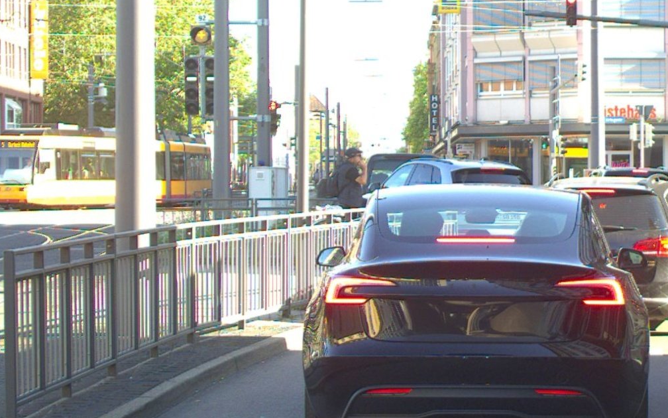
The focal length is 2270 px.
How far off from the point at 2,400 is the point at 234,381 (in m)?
2.42

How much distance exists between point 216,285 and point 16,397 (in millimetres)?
4210

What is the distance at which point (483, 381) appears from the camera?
1131 centimetres

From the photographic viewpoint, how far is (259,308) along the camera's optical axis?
64.0 ft

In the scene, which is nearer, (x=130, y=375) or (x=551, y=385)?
(x=551, y=385)

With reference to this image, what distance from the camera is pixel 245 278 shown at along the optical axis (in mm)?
19087

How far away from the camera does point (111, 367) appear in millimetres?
14572

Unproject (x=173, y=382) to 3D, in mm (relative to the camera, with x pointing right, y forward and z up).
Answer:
(-1053, 15067, -1137)

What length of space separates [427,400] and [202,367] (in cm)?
499

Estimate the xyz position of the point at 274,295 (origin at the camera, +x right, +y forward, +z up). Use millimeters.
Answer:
(-527, 19986, -752)

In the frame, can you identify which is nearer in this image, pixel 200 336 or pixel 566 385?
pixel 566 385

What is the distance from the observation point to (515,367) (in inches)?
443

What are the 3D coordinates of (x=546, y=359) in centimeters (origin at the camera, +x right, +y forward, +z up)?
(106, 1131, -75)

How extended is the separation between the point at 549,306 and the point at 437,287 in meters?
0.61

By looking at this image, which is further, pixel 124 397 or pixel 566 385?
pixel 124 397

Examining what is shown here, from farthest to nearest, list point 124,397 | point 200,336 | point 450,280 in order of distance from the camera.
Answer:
point 200,336
point 124,397
point 450,280

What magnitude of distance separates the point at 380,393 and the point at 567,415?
95 centimetres

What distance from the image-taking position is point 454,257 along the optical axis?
1147 cm

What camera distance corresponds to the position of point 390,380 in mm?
11314

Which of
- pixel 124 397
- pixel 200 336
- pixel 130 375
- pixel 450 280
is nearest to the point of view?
pixel 450 280

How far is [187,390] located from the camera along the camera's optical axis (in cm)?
1469

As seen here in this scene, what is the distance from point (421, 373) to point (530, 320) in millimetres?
609

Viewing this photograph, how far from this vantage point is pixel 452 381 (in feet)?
37.1
